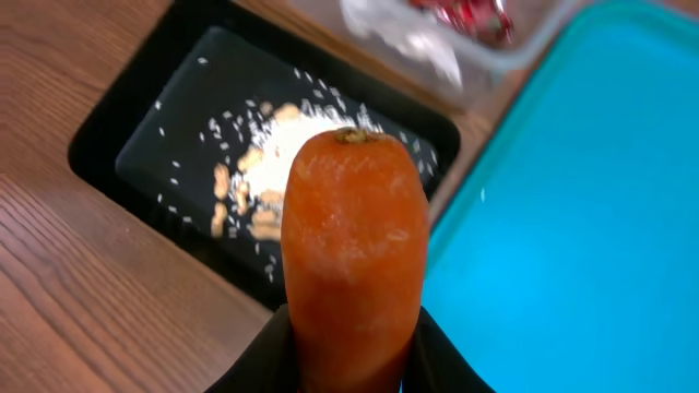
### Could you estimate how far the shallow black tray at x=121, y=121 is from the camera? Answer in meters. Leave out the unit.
0.308

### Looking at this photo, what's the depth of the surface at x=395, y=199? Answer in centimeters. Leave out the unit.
6.9

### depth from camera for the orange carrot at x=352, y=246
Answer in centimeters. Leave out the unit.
6.7

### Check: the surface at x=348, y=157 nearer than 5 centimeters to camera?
no

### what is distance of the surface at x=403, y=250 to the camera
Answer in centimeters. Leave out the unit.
7.0

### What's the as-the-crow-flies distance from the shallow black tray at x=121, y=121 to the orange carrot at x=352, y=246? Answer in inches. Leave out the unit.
12.7

